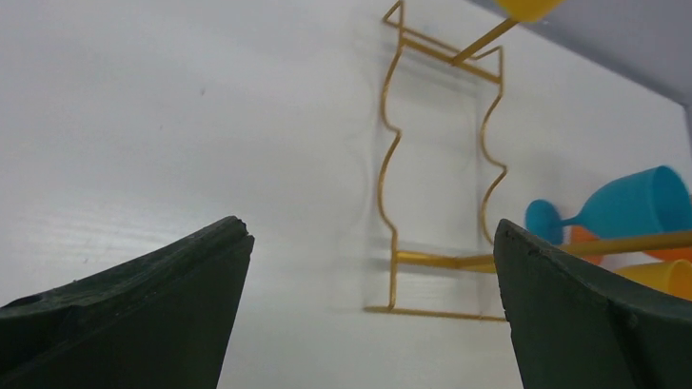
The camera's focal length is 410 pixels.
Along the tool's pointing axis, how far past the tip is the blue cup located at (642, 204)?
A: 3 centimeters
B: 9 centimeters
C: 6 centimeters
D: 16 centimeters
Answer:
D
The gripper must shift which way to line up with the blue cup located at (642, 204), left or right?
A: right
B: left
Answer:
A
